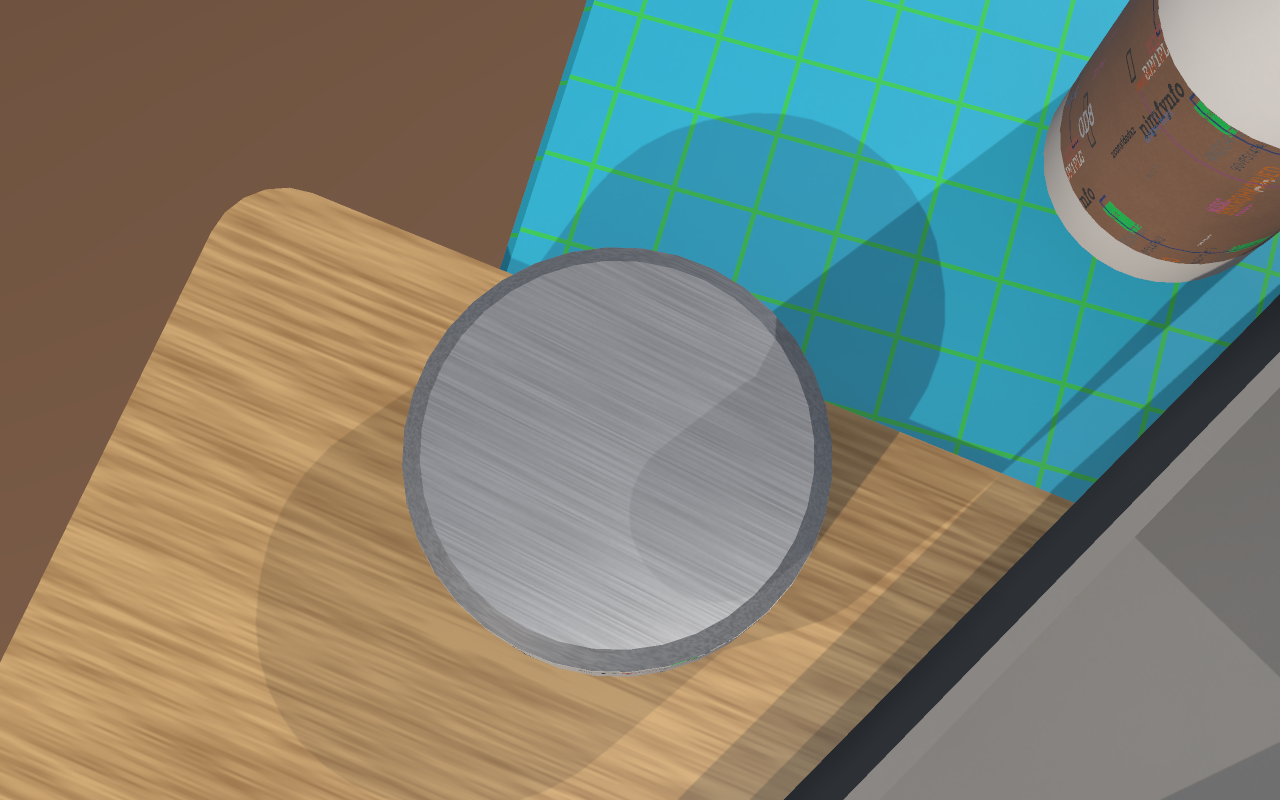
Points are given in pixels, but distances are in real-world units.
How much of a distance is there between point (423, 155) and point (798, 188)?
870mm

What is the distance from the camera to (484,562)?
0.31 metres

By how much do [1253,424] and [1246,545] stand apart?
0.03m

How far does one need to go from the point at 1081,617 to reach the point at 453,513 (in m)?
0.13

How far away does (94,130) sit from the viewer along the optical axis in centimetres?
120.9

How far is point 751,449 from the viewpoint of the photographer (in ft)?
1.04

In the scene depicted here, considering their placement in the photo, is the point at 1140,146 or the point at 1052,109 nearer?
the point at 1140,146

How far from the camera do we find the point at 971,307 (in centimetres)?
36.3

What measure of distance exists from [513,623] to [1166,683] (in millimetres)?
138

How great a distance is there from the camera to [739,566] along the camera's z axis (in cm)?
31.4

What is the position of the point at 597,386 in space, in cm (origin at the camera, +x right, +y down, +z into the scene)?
(-0.8, -0.3, 32.1)

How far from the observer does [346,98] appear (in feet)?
3.98

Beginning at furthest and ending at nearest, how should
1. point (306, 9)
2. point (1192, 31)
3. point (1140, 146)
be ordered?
point (306, 9)
point (1140, 146)
point (1192, 31)

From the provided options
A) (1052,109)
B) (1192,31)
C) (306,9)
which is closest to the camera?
(1192,31)

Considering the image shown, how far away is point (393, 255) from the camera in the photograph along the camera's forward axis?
0.36 metres

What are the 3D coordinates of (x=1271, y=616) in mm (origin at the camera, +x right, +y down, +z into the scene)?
(133, 46, 344)

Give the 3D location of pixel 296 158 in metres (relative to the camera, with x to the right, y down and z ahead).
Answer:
(-0.254, -0.178, 1.205)

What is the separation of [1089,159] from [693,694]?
0.14m

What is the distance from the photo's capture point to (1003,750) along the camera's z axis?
338 millimetres

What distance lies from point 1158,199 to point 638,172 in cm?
11.3

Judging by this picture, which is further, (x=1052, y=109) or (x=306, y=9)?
(x=306, y=9)

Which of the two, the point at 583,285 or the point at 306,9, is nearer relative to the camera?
the point at 583,285

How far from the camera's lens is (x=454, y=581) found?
315 millimetres
